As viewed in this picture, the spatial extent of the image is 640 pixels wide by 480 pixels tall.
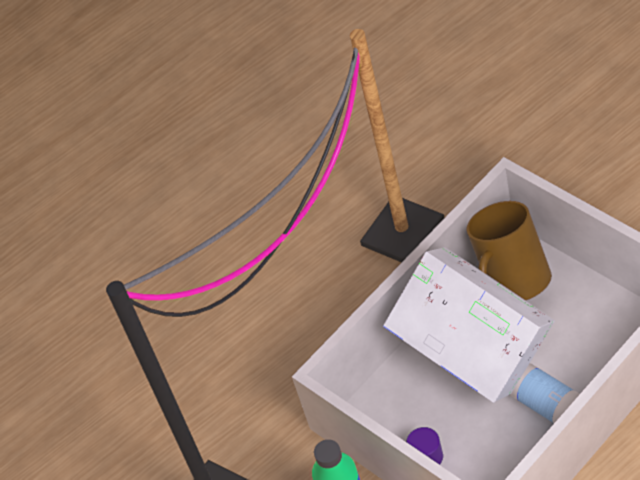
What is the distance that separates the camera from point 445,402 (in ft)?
7.23

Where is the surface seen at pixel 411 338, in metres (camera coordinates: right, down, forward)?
(0.108, 0.117, 2.138)

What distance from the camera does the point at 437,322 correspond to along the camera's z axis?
2123 millimetres

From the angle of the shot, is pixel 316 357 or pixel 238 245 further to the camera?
pixel 238 245

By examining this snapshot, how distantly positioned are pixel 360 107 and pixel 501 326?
1.761 ft

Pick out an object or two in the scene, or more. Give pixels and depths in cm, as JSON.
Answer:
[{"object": "mug", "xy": [510, 248], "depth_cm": 219.7}, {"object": "cylinder", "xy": [426, 443], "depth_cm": 213.0}]

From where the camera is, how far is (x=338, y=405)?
2090 millimetres

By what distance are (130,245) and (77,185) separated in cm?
14.3

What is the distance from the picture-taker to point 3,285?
2441mm

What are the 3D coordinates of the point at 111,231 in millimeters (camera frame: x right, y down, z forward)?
(-285, -12, 2464)

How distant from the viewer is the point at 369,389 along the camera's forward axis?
2.23m

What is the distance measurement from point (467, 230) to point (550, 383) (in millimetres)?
221

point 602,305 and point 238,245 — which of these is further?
point 238,245

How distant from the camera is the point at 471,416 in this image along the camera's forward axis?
2186mm

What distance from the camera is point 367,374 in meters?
2.24

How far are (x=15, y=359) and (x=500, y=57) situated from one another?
0.79 m

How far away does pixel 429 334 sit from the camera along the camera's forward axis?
6.983 ft

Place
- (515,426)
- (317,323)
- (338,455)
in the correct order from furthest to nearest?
(317,323)
(515,426)
(338,455)
